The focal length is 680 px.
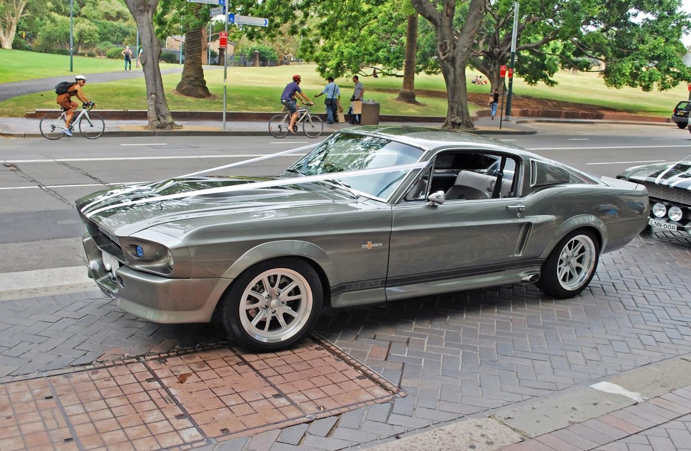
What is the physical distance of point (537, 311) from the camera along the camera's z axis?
618 cm

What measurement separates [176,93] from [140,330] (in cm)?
2659

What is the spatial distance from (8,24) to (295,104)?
2712 inches

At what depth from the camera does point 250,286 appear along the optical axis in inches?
183

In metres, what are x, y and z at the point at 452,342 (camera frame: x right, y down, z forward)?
(0.84, 0.92, 5.28)

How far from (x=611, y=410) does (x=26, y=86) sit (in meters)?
31.5

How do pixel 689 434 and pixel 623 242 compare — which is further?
pixel 623 242

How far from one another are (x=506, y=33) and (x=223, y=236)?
128 feet

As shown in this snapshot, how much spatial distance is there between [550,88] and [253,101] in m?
36.9

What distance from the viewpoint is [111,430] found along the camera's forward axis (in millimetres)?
3674

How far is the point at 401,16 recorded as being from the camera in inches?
1660

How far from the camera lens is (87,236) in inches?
210

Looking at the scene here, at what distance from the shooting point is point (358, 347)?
508 cm

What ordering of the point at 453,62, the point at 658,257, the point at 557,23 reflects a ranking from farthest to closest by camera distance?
the point at 557,23 → the point at 453,62 → the point at 658,257

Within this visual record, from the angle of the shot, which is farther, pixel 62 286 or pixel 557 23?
pixel 557 23

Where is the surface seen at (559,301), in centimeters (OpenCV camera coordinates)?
(205, 73, 648)

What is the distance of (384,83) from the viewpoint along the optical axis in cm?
4847

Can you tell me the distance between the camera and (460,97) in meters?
26.3

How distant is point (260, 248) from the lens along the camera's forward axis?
4590 mm

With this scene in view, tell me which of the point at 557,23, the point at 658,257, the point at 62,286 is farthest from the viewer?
the point at 557,23

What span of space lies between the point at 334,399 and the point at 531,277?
2.70 meters

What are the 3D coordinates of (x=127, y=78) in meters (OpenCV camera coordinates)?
(-12.17, -8.19, 37.66)

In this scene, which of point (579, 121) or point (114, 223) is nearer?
point (114, 223)
